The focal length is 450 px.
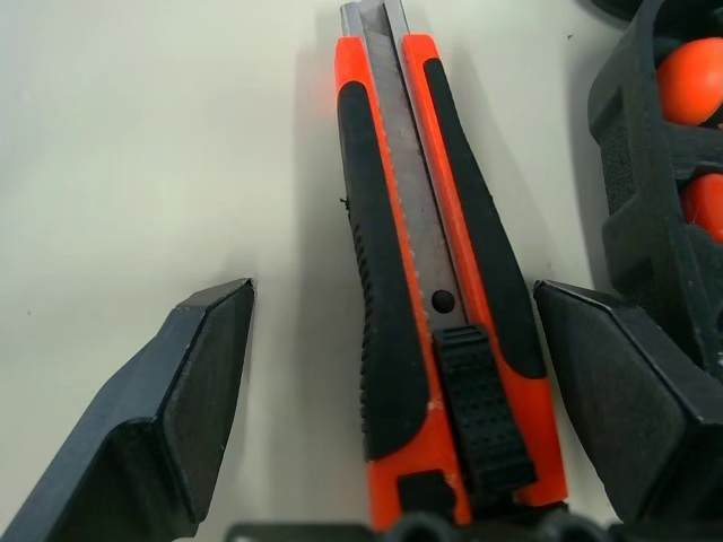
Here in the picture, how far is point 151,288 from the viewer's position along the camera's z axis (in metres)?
0.10

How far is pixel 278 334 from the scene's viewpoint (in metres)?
0.10

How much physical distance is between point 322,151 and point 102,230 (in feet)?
0.19

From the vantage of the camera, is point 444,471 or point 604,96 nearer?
point 444,471

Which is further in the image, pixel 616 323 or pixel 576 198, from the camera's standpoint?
pixel 576 198

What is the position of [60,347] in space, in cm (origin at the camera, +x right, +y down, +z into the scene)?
(-6.5, 1.6, 9.5)

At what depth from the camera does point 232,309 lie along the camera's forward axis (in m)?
0.09

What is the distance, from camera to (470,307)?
8.8cm

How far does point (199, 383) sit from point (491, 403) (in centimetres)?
4.9

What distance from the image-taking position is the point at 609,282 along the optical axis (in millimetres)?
110

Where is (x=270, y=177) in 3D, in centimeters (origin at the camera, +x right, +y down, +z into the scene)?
(-2.3, -2.5, 11.4)

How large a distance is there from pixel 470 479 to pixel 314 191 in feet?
0.25

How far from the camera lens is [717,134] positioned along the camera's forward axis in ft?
0.34

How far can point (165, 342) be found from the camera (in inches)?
2.78

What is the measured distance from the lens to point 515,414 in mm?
78

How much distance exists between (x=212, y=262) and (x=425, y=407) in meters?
0.06

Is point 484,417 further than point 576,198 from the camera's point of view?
No

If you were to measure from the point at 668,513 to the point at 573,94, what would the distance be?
0.364 feet

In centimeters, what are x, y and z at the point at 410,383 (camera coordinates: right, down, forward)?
(0.9, 1.9, 7.8)

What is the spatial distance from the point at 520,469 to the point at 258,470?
0.05 meters

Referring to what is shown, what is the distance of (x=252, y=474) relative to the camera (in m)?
0.09
